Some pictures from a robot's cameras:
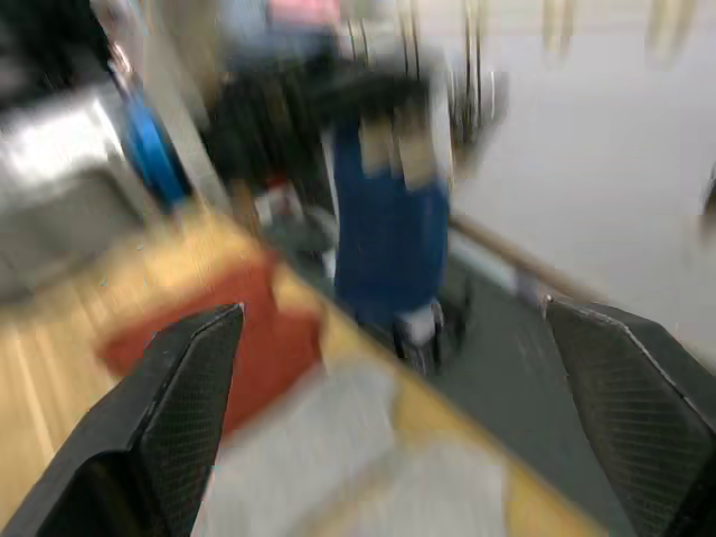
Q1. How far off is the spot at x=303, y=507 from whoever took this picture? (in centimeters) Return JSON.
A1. {"result_cm": 30}

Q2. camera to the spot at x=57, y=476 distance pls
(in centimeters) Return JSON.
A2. {"result_cm": 5}

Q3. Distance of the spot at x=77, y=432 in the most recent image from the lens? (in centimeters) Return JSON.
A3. {"result_cm": 6}

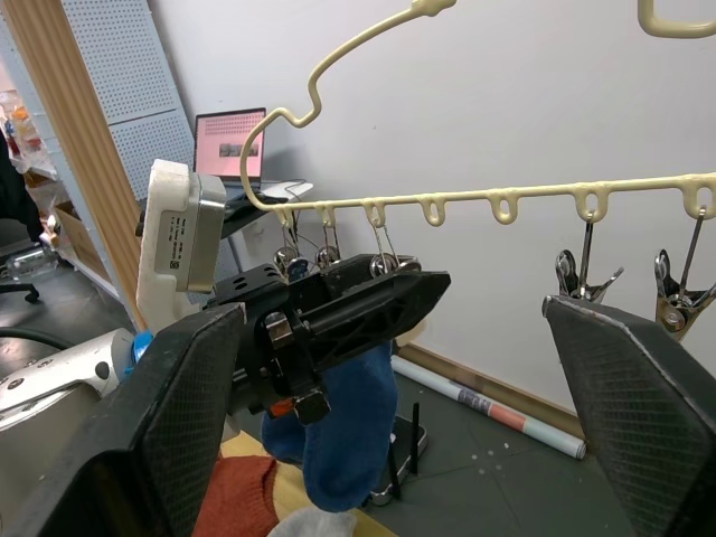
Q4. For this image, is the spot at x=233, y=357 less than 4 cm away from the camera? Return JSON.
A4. {"result": false}

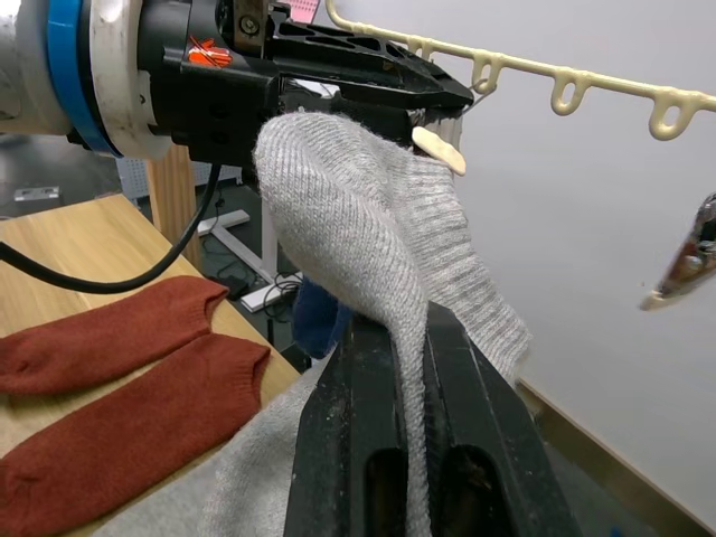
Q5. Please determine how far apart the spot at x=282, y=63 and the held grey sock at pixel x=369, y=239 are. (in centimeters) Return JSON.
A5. {"result_cm": 9}

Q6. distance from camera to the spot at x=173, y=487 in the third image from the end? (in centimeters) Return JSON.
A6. {"result_cm": 7}

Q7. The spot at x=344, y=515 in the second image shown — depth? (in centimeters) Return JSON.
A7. {"result_cm": 36}

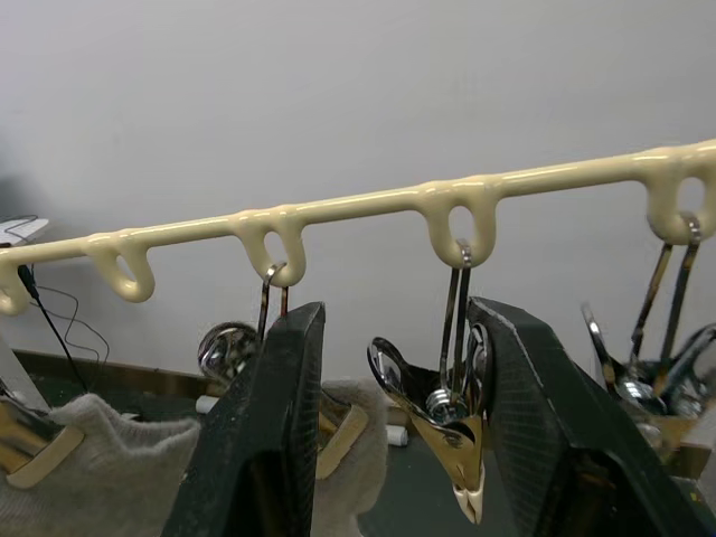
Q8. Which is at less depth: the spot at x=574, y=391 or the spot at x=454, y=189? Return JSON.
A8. {"result": "spot at x=574, y=391"}

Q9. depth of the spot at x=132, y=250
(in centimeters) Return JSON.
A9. {"result_cm": 14}

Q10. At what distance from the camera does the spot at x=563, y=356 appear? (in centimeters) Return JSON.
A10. {"result_cm": 7}

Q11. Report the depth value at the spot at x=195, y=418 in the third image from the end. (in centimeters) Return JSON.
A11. {"result_cm": 7}

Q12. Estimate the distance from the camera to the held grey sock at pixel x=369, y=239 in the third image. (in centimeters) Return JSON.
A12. {"result_cm": 8}

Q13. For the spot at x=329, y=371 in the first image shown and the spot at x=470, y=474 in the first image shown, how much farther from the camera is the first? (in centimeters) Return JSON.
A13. {"result_cm": 8}

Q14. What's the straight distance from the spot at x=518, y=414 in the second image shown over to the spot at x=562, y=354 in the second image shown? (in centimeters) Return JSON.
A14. {"result_cm": 120}

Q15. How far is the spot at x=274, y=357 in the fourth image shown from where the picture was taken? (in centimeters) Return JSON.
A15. {"result_cm": 7}

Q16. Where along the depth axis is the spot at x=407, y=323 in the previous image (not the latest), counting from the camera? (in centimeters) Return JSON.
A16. {"result_cm": 7}

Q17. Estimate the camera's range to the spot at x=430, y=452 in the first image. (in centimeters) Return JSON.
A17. {"result_cm": 32}

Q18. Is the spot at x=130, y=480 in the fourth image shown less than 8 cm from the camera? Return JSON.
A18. {"result": false}

